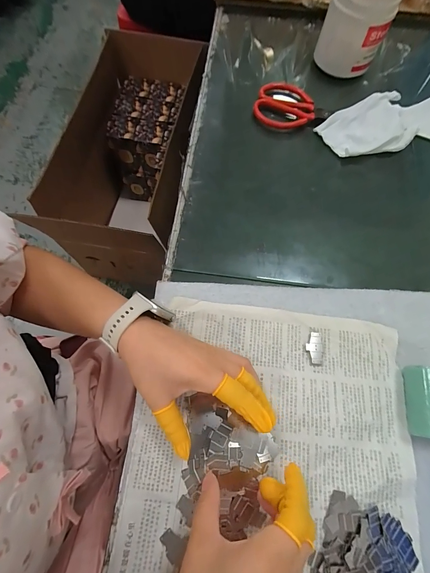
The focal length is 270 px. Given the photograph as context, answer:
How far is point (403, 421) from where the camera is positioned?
26.6 centimetres

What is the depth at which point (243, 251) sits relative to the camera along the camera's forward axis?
343 mm

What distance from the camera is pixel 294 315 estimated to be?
30.7cm

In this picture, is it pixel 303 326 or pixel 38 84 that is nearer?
pixel 303 326

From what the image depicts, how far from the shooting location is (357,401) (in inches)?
10.77

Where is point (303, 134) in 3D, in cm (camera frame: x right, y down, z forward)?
(13.3, -22.6, 39.9)

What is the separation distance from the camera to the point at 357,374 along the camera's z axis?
284 mm

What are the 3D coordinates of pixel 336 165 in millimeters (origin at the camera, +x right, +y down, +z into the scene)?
(176, -174, 385)

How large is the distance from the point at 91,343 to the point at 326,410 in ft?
1.079

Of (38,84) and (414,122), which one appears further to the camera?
(38,84)

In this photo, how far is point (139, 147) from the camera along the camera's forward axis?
38.07 inches

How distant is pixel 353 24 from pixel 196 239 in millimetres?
376

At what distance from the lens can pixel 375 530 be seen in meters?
0.233

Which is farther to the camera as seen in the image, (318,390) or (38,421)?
(318,390)

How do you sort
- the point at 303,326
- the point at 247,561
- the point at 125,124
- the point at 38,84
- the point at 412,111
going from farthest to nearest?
the point at 38,84 > the point at 125,124 > the point at 412,111 > the point at 303,326 > the point at 247,561

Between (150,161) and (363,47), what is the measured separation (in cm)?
78.4

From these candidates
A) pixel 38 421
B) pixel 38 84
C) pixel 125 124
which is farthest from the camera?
pixel 38 84

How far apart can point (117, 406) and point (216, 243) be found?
26.2cm

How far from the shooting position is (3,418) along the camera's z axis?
0.640 ft

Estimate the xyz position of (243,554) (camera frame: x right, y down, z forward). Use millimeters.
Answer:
(19, 172, 170)

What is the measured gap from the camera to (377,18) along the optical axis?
1.185 ft

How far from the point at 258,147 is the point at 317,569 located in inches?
18.76

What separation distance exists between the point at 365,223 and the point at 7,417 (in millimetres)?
418
